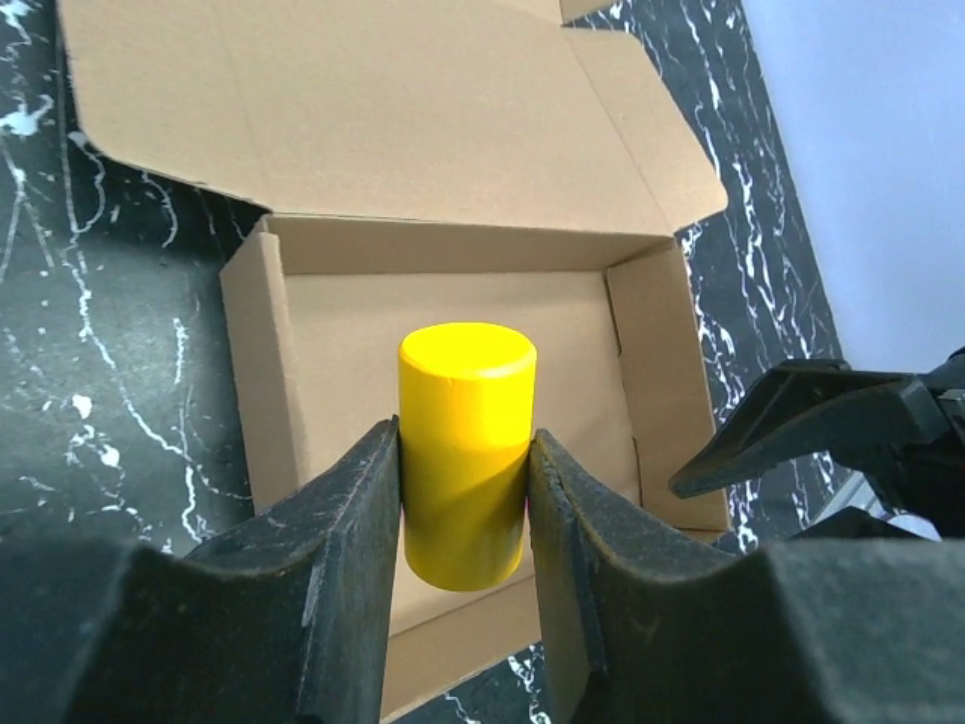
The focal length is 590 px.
Operator: At a constant speed, which of the lid at pixel x=471, y=112 or the yellow cylinder at pixel x=468, y=373 would the camera reach sooner if heading straight for it?
a) the yellow cylinder
b) the lid
Robot: a
Operator: If a scanner read this picture from top to bottom, which of the lid at pixel x=471, y=112 or the yellow cylinder at pixel x=468, y=373 would get scanned last?
a) the yellow cylinder
b) the lid
Robot: a
